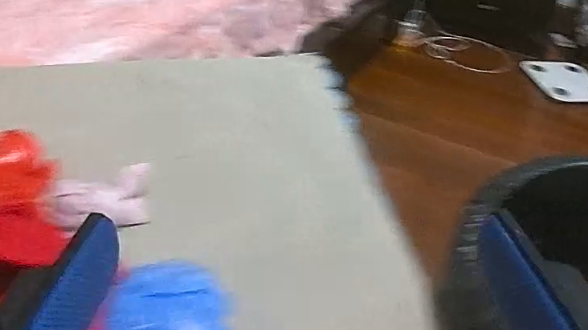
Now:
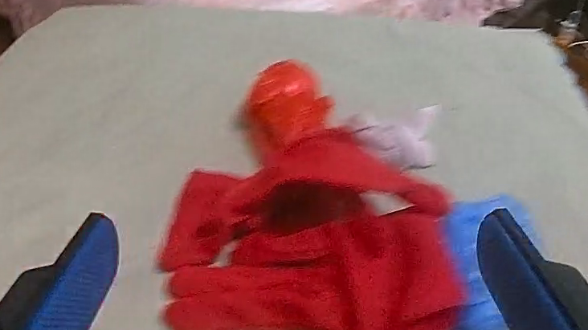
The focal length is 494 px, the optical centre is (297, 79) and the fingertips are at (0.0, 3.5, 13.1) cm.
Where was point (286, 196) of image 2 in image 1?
out of view
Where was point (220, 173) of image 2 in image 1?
out of view
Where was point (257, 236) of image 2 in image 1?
out of view
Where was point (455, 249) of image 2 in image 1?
[114, 318]
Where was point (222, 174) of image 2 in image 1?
out of view
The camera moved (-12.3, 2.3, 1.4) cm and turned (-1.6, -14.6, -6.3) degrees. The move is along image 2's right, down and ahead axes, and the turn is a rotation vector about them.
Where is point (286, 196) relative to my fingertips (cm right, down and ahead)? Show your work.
Same point in image 1: out of view, so can't triangulate
Depth by eye ~ 25.3 cm
Right of the camera = (x - centre x) * depth / focal length = (286 - 297) * 25.3 / 494 = -0.6 cm
Down from the camera = (y - centre y) * depth / focal length = (196 - 79) * 25.3 / 494 = 6.0 cm
From the fingertips = (right, down, depth) - fingertips = (-0.6, 6.0, 25.3) - (0.0, 3.5, 13.1) = (-0.6, 2.5, 12.2) cm
Would the fingertips close on that exact spot? no
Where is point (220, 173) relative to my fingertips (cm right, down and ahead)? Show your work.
Same point in image 1: out of view, so can't triangulate
Depth by eye ~ 30.2 cm
Right of the camera = (x - centre x) * depth / focal length = (220 - 297) * 30.2 / 494 = -4.7 cm
Down from the camera = (y - centre y) * depth / focal length = (173 - 79) * 30.2 / 494 = 5.7 cm
From the fingertips = (right, down, depth) - fingertips = (-4.7, 5.7, 30.2) - (0.0, 3.5, 13.1) = (-4.7, 2.2, 17.1) cm
Would the fingertips close on that exact spot? no
